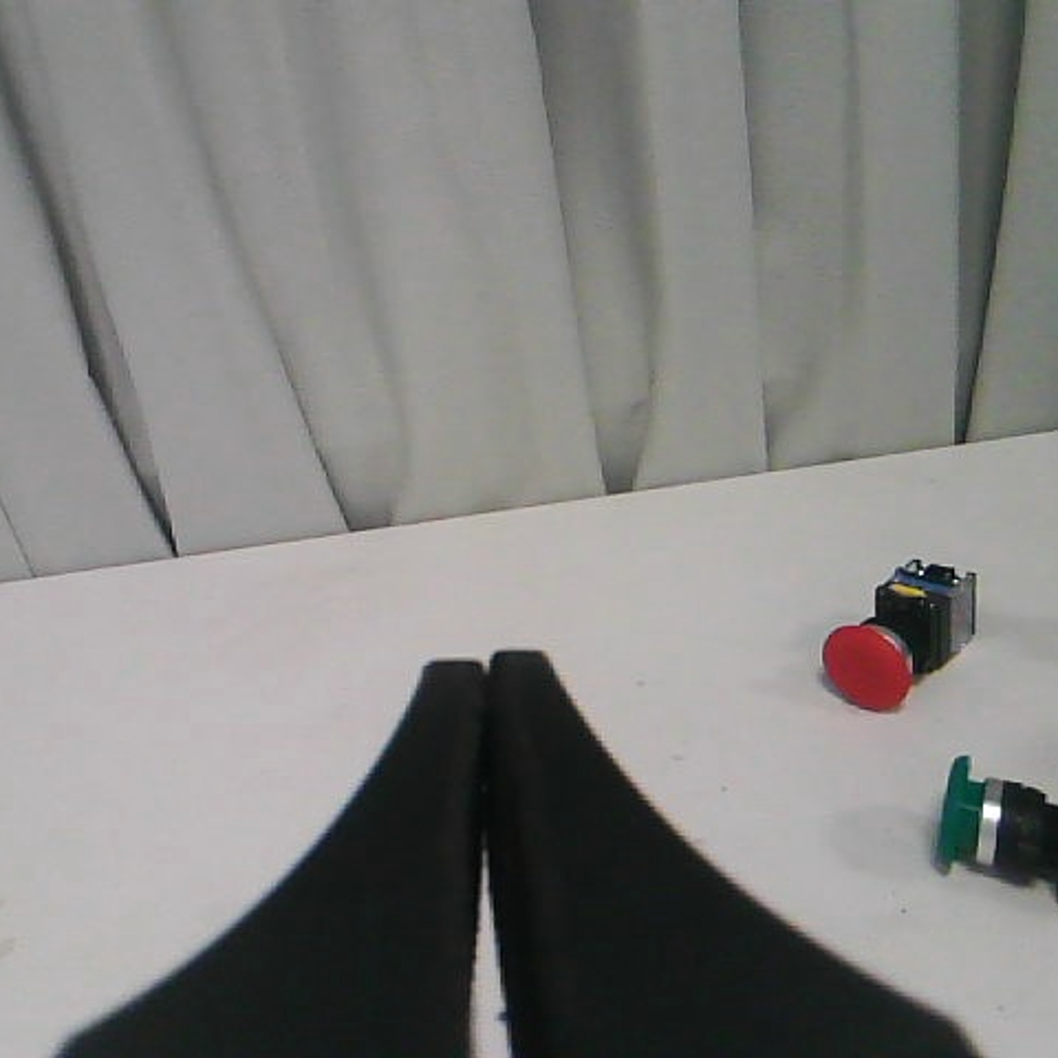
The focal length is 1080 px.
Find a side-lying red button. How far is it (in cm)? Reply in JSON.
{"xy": [865, 664], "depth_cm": 45.1}
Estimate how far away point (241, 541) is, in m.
0.681
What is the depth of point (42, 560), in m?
0.681
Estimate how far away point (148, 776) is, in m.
0.490
